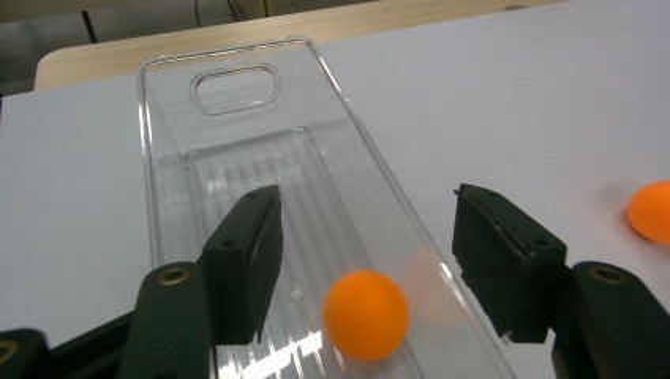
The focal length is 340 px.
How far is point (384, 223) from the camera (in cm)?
22.1
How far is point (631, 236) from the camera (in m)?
0.226
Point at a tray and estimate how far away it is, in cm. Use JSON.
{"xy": [252, 125], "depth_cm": 25.8}
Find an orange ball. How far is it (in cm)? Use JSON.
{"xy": [650, 201], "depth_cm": 21.0}
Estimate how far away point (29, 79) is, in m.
1.299
